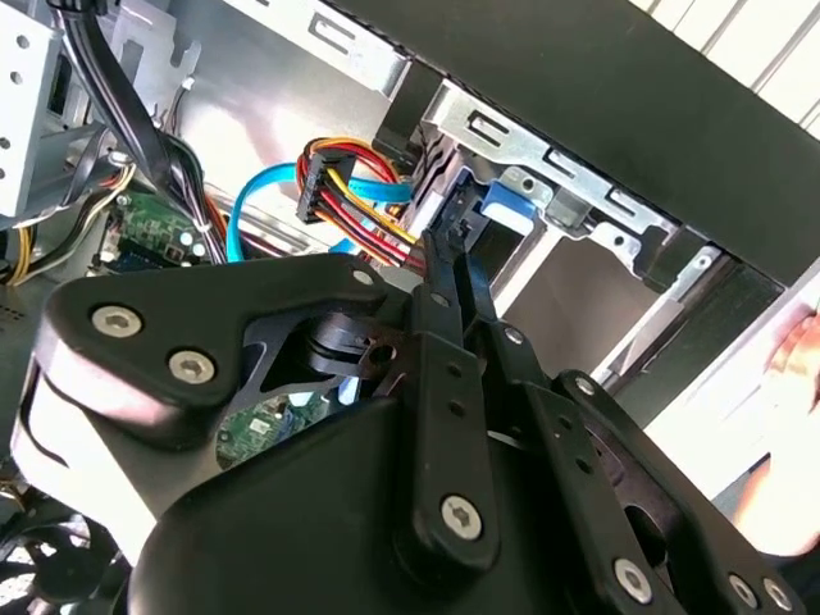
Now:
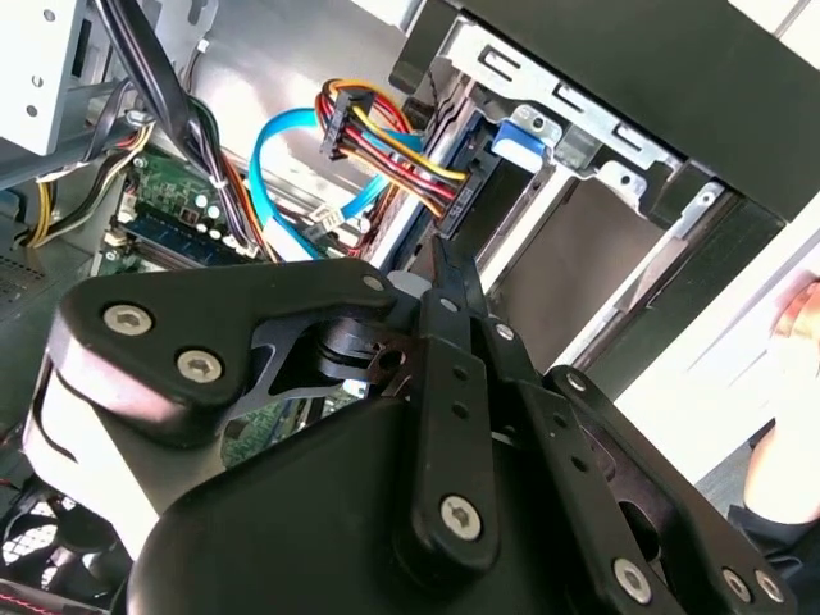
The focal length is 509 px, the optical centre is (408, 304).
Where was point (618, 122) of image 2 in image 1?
[610, 187]
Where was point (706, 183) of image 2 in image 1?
[702, 247]
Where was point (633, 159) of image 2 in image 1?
[627, 223]
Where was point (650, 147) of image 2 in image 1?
[644, 212]
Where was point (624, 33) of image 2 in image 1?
[616, 101]
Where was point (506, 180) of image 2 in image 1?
[496, 240]
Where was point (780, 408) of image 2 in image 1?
[775, 441]
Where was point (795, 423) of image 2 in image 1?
[790, 456]
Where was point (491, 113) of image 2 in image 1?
[480, 172]
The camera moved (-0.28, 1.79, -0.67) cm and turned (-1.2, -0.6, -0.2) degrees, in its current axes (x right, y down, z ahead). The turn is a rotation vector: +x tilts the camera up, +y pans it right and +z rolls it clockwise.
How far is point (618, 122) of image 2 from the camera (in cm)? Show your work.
Match in image 1: (610, 187)
Lens distortion: small
With the camera's turn undone = (610, 187) rotated by (1.2, 0.6, 0.2) degrees = (618, 176)
Disparity in y = 176 - 122 = 54 px
Pixels from centre = 176 - 304 = -128 px
Depth = (focal length × move down - pixels from centre × move ahead) / disparity = (509 × 1.79 - (-128) × (-0.67)) / 54 = (911.11 - 85.76) / 54 = 825.35 / 54 = 15.3 cm
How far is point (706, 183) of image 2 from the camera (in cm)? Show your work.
Match in image 1: (702, 247)
Lens distortion: small
With the camera's turn undone = (702, 247) rotated by (1.2, 0.6, 0.2) degrees = (710, 237)
Disparity in y = 237 - 183 = 54 px
Pixels from centre = 237 - 304 = -67 px
Depth = (focal length × move down - pixels from centre × move ahead) / disparity = (509 × 1.79 - (-67) × (-0.67)) / 54 = (911.11 - 44.89) / 54 = 866.22 / 54 = 16.0 cm
